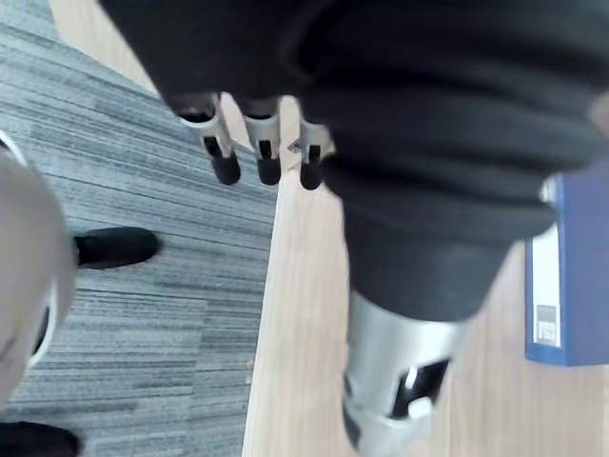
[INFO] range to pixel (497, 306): 28.6 cm
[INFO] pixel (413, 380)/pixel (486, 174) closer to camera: Pixel (486, 174)
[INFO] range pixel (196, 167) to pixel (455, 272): 60.5 cm
